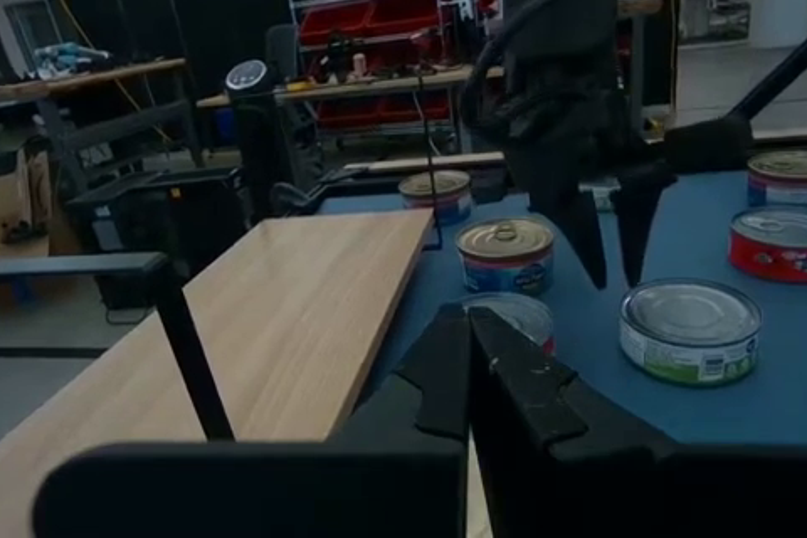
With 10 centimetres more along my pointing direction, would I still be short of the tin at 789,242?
Yes

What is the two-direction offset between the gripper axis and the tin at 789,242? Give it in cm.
Right 26.8 centimetres and down 8.8 centimetres

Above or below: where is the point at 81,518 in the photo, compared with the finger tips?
Below

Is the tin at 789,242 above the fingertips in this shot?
Yes

